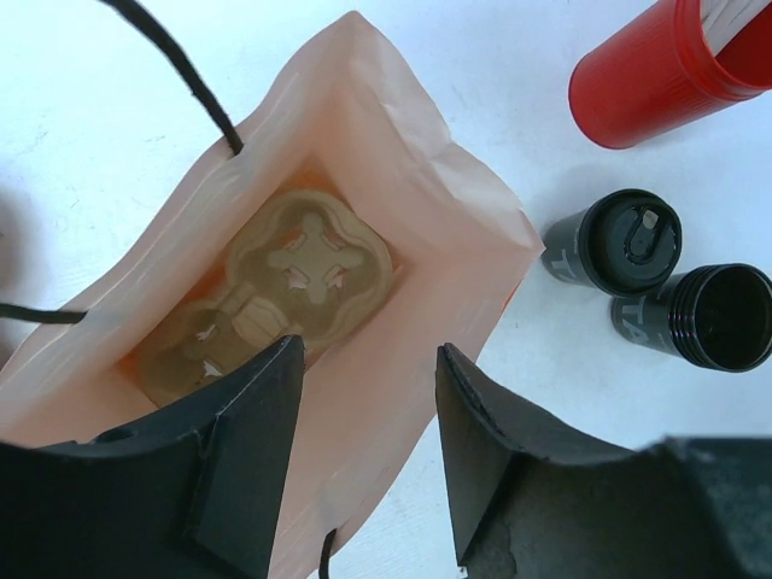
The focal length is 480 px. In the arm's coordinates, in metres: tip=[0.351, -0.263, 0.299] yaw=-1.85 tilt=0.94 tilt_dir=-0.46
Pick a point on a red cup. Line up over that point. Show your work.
Red cup: at (653, 79)
Where the gripper would land: (313, 326)
Error right in the picture ≈ 0.265 m
Error up in the picture ≈ 0.199 m
Picture right, in the arm's axes = (cos(yaw), sin(yaw)) = (cos(-1.85), sin(-1.85)) = (-0.276, -0.961)
Picture up, in the arm's axes = (-sin(yaw), cos(yaw)) = (0.961, -0.276)
Move = error right × picture right + error up × picture up = 0.265 × (-0.276, -0.961) + 0.199 × (0.961, -0.276) = (0.118, -0.310) m
Goal = tip + move = (0.351, -0.263) + (0.118, -0.310) = (0.469, -0.573) m
Distance to move = √(0.118² + (-0.310)²) = 0.332 m
Lined up to begin with (within 0.02 m)? 0.332 ≥ 0.02, so no
